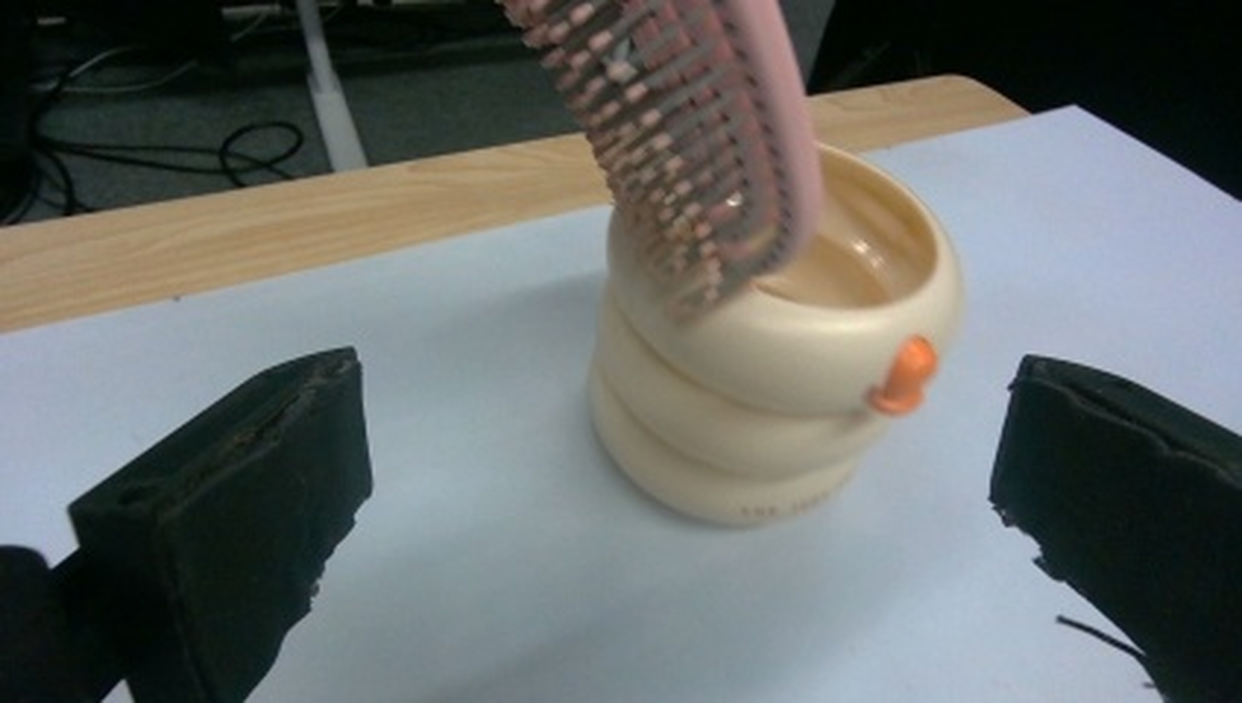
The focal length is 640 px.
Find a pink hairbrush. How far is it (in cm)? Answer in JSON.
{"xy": [675, 68], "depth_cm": 10.5}
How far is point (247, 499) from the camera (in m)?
0.064
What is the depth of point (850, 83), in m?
1.359
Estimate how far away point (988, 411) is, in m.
0.269
